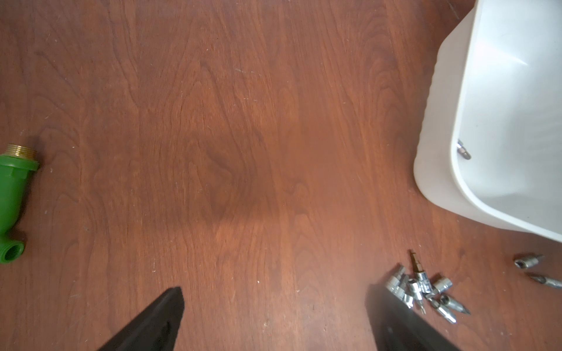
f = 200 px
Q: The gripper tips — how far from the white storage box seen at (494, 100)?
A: The gap between the jaw tips and the white storage box is about 14.4 in.
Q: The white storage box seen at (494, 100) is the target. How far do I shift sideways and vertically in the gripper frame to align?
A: To line the gripper up with the white storage box seen at (494, 100) in its own frame, it should move 11.4 in right and 2.3 in up.
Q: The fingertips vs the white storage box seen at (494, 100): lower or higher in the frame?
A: The fingertips are lower in the frame.
